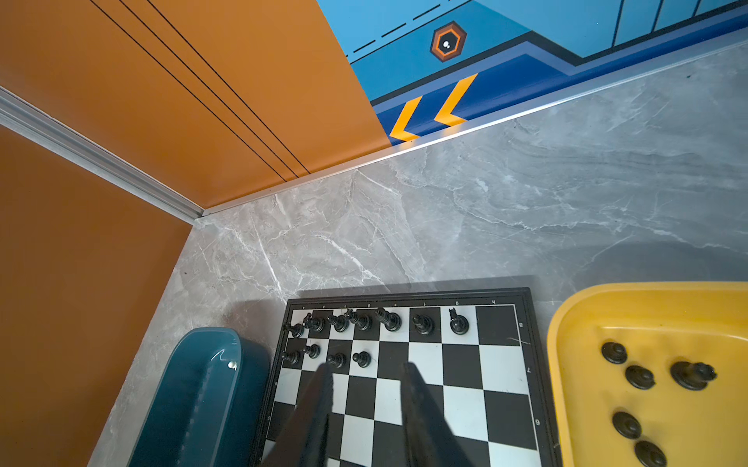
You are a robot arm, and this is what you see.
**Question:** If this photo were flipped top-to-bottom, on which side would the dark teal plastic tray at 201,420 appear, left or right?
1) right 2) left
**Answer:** 2)

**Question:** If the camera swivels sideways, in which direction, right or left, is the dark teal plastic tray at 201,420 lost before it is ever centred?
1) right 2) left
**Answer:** 1)

